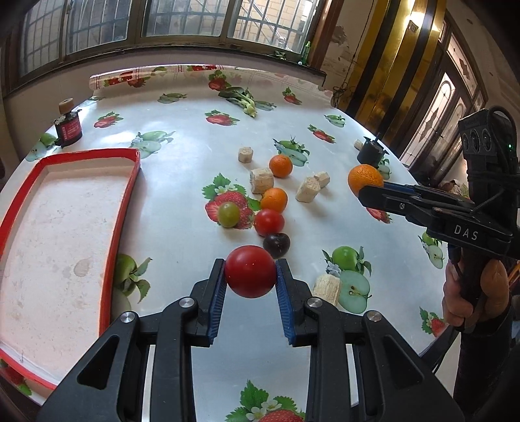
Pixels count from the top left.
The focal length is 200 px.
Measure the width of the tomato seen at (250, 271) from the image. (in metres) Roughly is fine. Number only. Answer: 0.03
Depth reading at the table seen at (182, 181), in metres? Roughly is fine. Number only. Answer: 0.26
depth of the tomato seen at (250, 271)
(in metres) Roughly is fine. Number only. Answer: 0.10
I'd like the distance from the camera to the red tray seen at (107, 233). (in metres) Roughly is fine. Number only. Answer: 0.18
